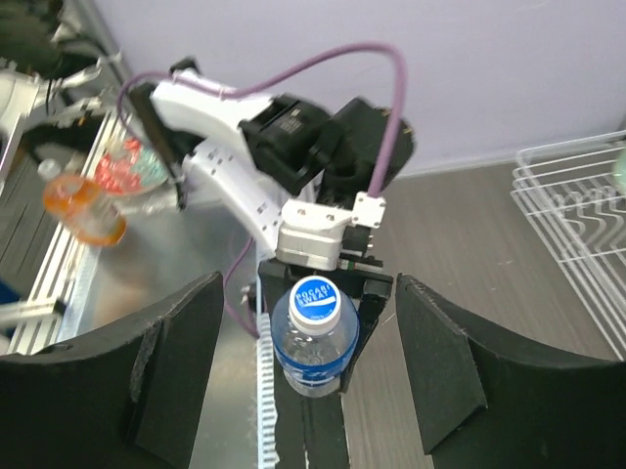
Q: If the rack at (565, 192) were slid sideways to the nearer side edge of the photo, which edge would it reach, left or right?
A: right
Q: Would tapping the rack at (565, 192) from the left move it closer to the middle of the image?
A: no
